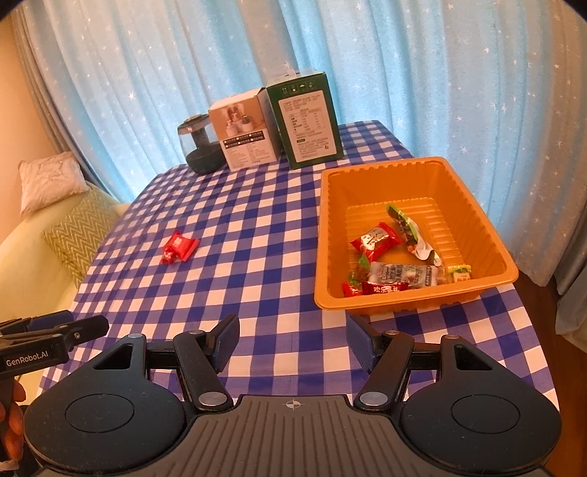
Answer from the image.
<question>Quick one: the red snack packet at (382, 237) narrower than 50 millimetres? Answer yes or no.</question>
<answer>yes</answer>
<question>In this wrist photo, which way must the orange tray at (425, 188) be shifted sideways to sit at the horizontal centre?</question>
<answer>left</answer>
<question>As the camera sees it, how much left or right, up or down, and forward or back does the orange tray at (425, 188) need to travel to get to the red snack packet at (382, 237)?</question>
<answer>left by 108 millimetres; down by 90 millimetres; back by 75 millimetres</answer>
